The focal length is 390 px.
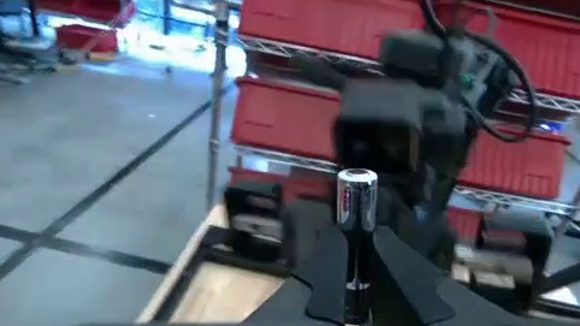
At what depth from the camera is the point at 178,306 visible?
2.084 feet

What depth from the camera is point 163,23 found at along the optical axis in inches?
175.46

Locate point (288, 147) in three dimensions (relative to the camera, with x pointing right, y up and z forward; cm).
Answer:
(-0.3, 5.2, 135.0)

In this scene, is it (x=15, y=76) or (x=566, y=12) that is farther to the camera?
(x=15, y=76)

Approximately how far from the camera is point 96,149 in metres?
2.822

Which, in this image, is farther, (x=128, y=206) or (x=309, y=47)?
(x=128, y=206)

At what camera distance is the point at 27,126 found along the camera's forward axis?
3.007 meters

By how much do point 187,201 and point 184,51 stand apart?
2.703 m

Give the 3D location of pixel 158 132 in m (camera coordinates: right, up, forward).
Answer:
(-1.046, 0.236, 3.230)

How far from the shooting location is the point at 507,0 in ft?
3.149

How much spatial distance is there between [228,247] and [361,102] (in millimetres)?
609

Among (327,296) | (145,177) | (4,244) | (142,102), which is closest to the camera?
(327,296)

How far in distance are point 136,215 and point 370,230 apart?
2.231 m

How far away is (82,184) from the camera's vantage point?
2.369 m

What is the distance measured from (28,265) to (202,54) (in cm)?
321.8

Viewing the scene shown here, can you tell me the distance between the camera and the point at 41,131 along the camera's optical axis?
2.975 metres

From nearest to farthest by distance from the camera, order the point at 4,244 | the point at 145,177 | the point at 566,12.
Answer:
the point at 566,12 → the point at 4,244 → the point at 145,177

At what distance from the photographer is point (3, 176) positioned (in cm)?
236.3

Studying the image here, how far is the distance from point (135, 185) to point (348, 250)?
99.75 inches

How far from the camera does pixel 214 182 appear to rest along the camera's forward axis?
4.508 ft

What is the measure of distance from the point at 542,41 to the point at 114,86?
4022mm

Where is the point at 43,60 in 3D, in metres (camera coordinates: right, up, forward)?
(-2.452, 1.017, 4.144)

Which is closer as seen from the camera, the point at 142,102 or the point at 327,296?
the point at 327,296
